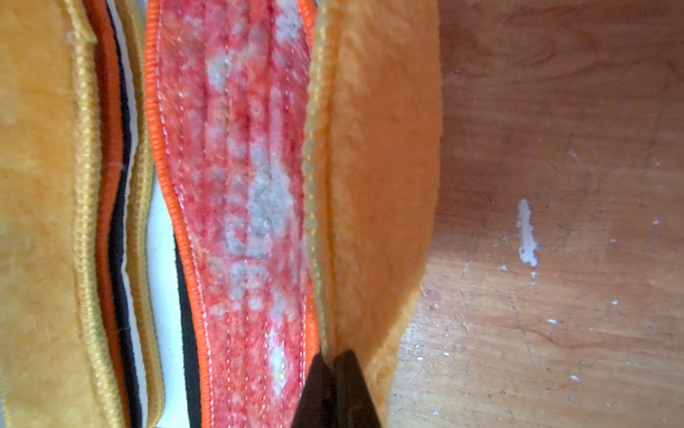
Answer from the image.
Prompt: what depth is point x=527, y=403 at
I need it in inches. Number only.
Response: 5.8

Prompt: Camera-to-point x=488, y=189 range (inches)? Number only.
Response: 5.1

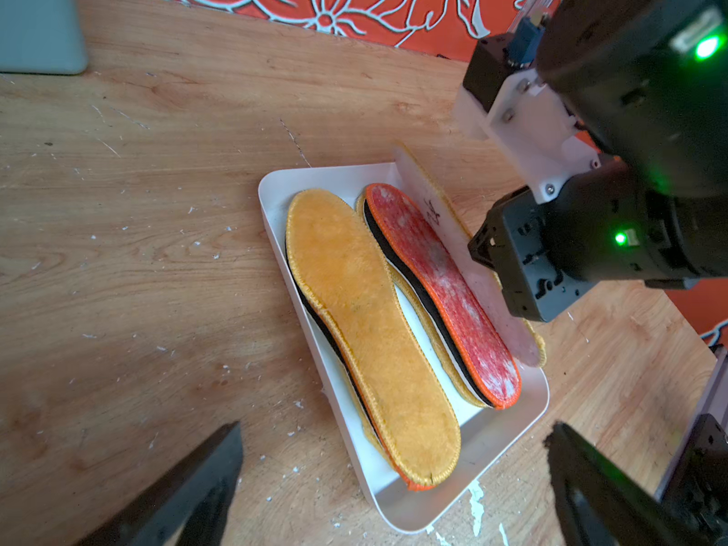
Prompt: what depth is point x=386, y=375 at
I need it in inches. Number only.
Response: 8.7

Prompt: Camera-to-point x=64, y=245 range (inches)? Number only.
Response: 8.9

